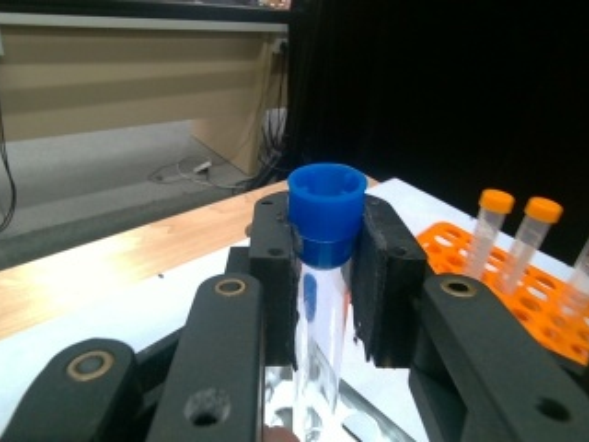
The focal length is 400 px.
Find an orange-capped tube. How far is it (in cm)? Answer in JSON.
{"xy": [496, 201], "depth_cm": 29.8}
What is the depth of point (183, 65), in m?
1.511
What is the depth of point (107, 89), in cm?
138.5
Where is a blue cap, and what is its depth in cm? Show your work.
Position in the image: (328, 185)
Opposite edges: (326, 164), (326, 267)
Size in pixels = 267 - 164 = 103 px
Physical size ≈ 2.7 cm
Depth = focal length · physical size / size in pixels = 400 · 2.7 / 103 = 10.5 cm
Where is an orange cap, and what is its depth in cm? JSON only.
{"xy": [542, 209], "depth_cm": 29.5}
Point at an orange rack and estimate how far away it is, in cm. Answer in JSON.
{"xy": [569, 336], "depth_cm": 30.1}
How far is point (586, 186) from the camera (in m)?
0.926
